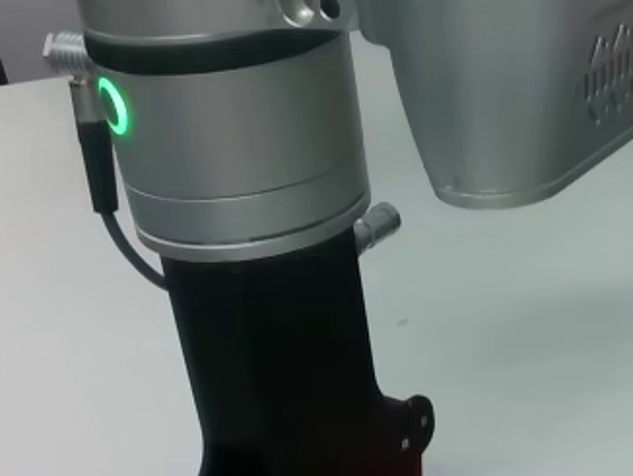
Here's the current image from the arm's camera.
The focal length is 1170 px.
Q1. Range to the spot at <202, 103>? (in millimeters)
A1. 241 mm.

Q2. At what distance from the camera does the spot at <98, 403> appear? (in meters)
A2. Maybe 0.485 m.

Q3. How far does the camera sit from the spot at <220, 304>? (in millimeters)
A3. The spot at <220, 304> sits about 261 mm away.

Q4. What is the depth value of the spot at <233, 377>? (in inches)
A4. 10.6 in or so.

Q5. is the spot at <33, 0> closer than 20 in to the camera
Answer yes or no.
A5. No

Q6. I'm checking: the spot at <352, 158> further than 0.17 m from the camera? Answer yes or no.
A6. Yes

